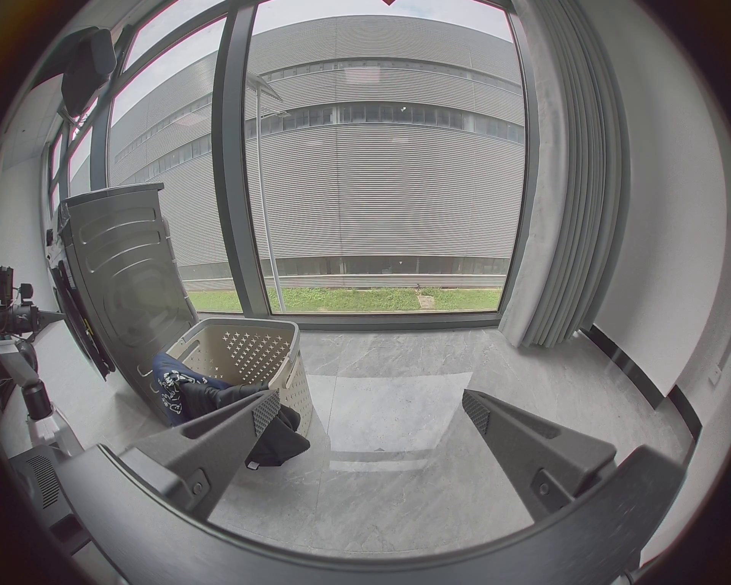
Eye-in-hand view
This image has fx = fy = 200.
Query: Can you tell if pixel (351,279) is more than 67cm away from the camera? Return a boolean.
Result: true
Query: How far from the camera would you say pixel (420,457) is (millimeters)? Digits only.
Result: 485
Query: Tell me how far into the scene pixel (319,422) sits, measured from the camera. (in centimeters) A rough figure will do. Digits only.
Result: 60
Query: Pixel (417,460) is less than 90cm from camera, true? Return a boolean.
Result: true
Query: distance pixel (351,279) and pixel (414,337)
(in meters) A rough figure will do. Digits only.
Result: 0.46
